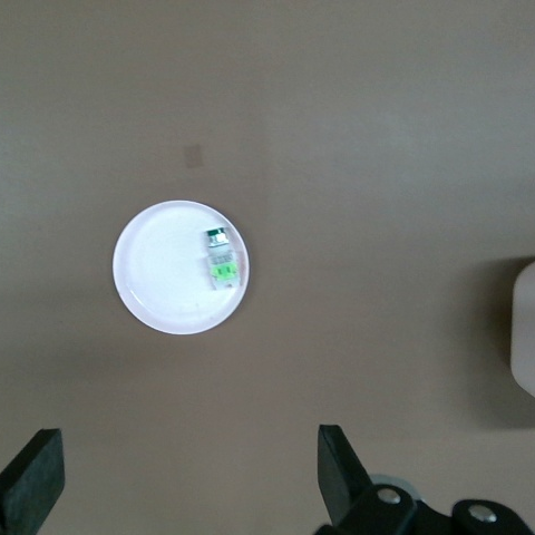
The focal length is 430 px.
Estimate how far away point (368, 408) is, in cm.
63.1
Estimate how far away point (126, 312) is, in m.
0.61
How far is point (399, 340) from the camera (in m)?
0.62
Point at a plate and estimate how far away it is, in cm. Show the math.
Position in the image: (162, 270)
Edges: (113, 267), (247, 267)
Span in pixels = 247 − 113 = 134 px
Physical span ≈ 18.5 cm
Distance from the camera = focal length × physical span ÷ span in pixels = 430 × 18.5 ÷ 134 = 59.4 cm
